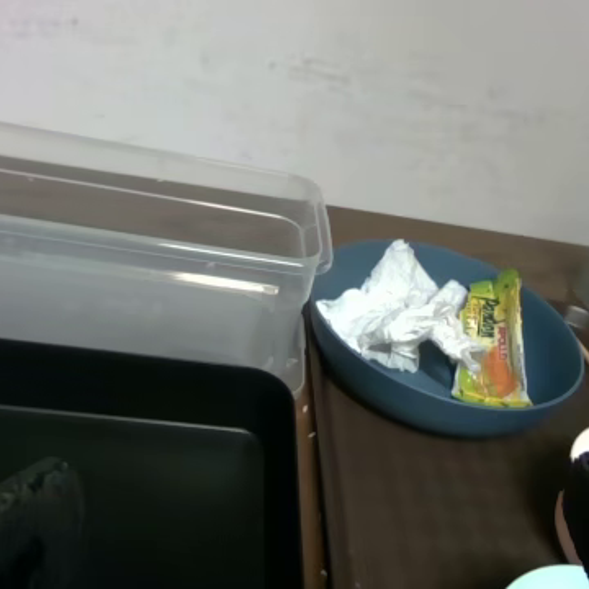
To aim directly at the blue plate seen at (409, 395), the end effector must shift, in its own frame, down.
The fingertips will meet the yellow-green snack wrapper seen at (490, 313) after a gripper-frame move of 0.140 m to the right, 0.131 m down and 0.311 m forward.
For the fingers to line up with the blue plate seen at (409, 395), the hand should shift 0.056 m to the right.
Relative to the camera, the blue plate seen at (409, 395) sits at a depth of 0.323 m.
